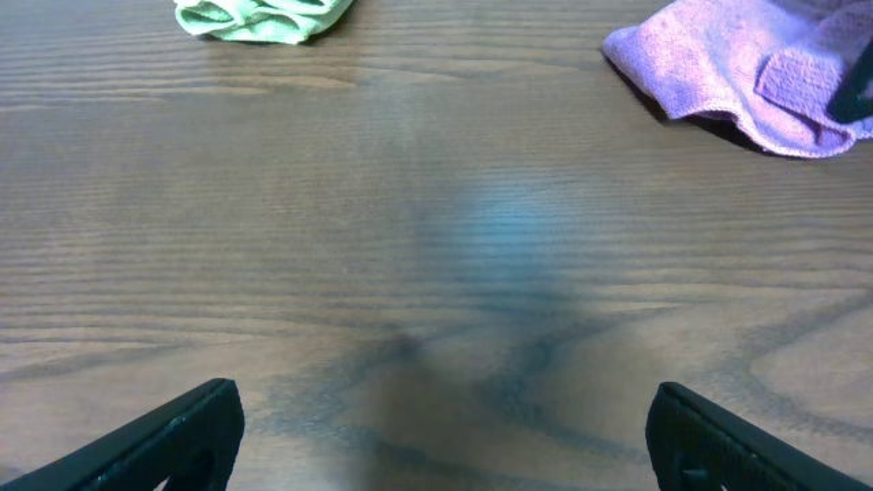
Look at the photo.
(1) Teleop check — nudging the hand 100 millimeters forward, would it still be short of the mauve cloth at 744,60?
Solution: Yes.
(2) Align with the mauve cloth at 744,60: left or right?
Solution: right
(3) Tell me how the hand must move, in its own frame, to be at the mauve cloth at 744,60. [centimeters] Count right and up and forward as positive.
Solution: [20.9, 5.4, 25.5]
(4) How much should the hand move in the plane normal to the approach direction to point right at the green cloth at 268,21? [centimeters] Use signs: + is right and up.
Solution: [-12.4, 7.8]
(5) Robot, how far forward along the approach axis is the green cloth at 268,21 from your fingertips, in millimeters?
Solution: 286
